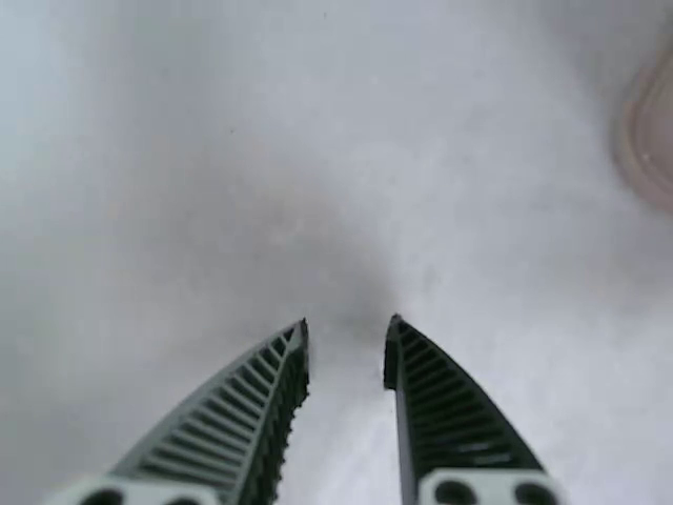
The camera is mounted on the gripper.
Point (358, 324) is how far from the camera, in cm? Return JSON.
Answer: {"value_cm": 13.5}
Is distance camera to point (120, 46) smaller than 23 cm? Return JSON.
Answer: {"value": true}
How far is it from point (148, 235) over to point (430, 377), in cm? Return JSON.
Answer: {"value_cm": 9.1}
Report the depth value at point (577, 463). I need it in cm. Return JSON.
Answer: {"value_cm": 13.0}
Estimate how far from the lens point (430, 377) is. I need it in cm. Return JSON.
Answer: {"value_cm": 10.3}
